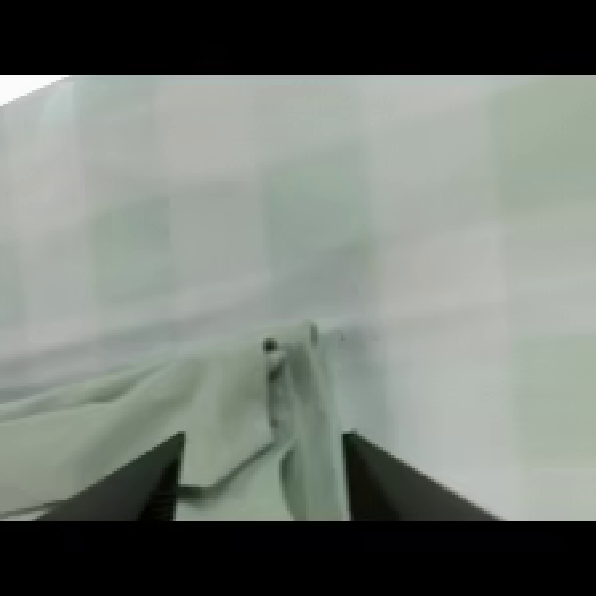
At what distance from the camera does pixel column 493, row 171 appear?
Around 19.7 cm.
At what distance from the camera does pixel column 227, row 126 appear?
Around 23.6 cm.
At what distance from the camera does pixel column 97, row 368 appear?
Around 25.6 cm.
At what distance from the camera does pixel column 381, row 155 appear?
Around 21.2 cm.
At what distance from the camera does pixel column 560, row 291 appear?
Around 18.9 cm.
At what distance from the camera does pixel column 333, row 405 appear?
Around 21.4 cm.
